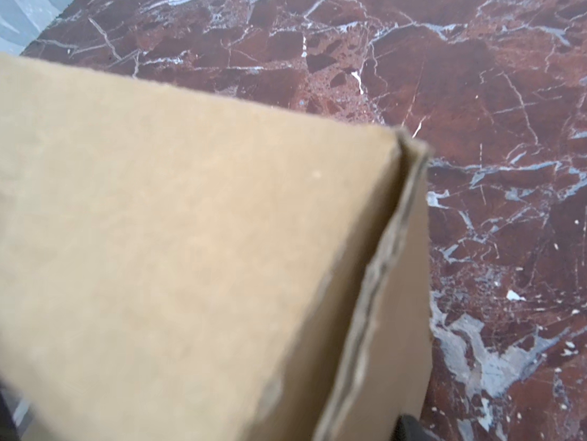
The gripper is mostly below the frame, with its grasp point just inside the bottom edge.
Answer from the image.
How far from the tips of my gripper is the cardboard box at x=165, y=249 (inches)? -> 2.6
